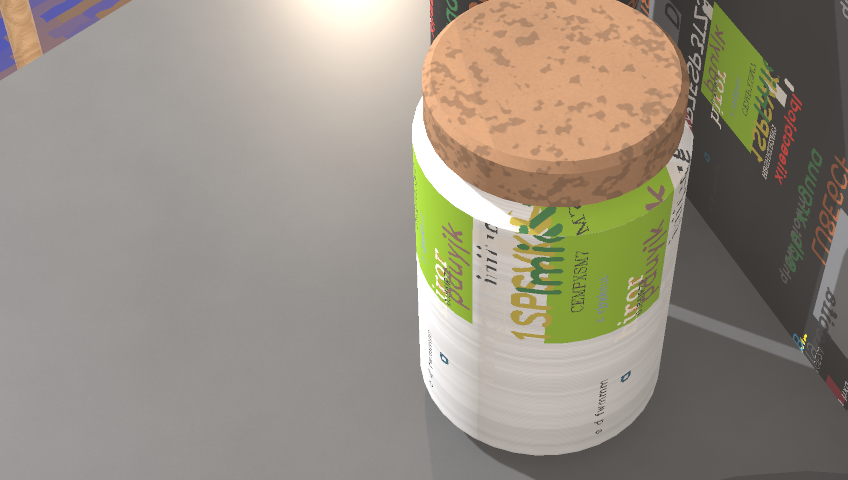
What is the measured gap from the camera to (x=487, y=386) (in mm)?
422

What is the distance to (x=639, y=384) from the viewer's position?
434 millimetres

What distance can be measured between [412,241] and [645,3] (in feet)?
0.333

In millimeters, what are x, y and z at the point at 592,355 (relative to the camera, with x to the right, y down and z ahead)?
(43, 29, 408)

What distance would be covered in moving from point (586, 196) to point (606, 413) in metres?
0.088

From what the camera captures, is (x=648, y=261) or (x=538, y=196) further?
(x=648, y=261)

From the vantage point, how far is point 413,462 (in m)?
0.446

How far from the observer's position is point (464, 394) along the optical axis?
17.00 inches

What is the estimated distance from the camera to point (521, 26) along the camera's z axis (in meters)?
0.388

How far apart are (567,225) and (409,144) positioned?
162 mm

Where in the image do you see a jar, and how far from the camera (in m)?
(548, 218), 0.370 m

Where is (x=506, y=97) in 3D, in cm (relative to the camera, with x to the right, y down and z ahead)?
(1.9, -3.3, 37.2)

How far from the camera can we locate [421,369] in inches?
18.08

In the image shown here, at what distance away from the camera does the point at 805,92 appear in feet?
1.370

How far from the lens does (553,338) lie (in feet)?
1.312

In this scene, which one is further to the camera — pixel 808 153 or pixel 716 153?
pixel 716 153

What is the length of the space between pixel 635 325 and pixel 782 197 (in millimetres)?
69

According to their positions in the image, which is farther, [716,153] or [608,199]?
[716,153]
